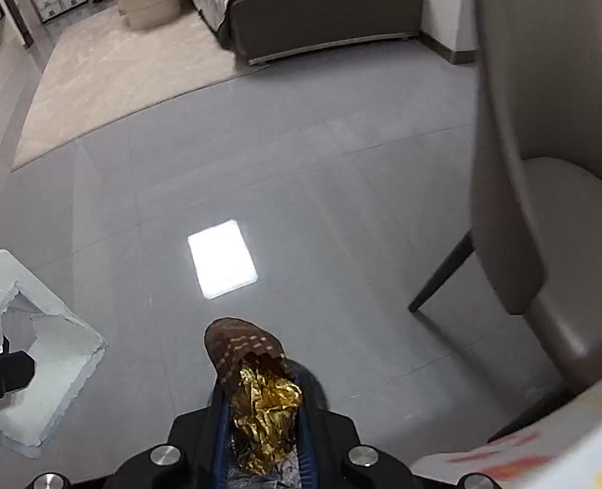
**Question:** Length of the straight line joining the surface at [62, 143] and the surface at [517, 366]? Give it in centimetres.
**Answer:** About 207.2 centimetres.

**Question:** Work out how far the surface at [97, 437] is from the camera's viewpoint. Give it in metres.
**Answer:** About 0.789 metres.

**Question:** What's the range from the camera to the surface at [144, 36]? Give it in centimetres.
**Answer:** About 233.4 centimetres.

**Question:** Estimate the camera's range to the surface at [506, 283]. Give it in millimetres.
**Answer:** About 524 millimetres.

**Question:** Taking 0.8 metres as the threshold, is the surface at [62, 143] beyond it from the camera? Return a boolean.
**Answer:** True

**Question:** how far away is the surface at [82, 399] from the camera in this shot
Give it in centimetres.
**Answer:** About 85.0 centimetres.

